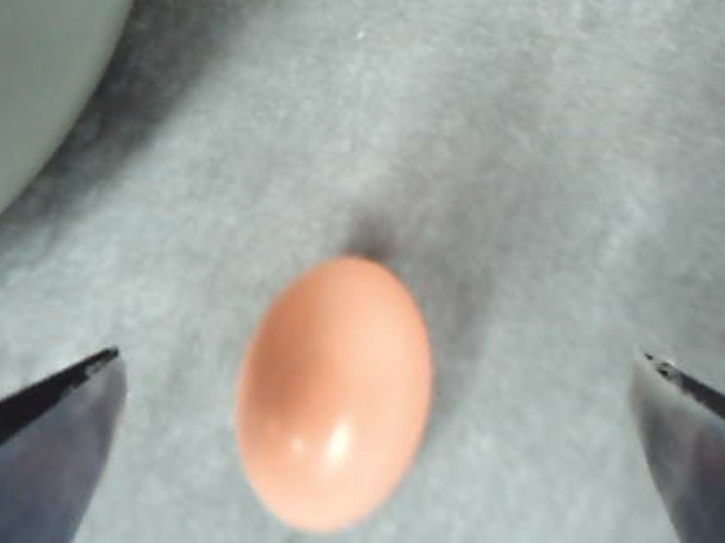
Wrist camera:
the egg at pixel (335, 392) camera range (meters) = 0.150
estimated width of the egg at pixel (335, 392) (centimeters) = 4.2
